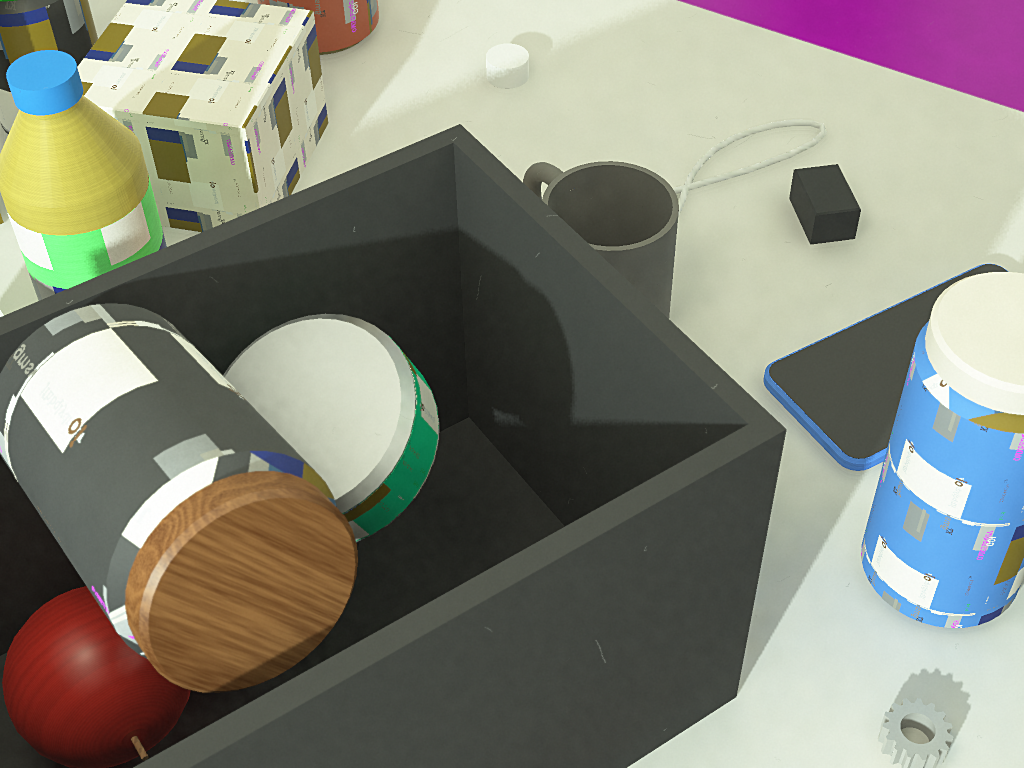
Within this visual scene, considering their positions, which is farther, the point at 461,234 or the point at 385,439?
the point at 461,234

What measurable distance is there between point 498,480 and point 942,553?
0.20 m

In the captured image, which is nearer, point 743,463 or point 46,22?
point 743,463

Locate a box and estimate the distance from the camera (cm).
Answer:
(212,101), 76.0 cm

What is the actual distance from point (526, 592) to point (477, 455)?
247 millimetres

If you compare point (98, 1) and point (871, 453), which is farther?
point (98, 1)

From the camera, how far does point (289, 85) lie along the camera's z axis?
799mm

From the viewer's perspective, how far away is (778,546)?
2.164ft

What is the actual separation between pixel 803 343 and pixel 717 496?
27.9cm

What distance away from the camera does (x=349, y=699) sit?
1.409 feet

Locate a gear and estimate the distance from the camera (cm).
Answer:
[921,722], 59.2 cm

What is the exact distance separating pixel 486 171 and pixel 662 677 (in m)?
0.21

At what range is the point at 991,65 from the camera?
241.9 centimetres

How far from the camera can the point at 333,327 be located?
1.806ft

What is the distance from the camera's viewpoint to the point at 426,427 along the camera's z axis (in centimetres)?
54.1

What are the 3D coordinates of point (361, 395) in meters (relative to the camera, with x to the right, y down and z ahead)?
(-0.055, 0.004, 0.535)

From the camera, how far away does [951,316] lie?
21.32 inches

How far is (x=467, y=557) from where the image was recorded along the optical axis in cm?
65.4

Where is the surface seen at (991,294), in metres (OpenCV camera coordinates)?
(0.180, -0.034, 0.549)
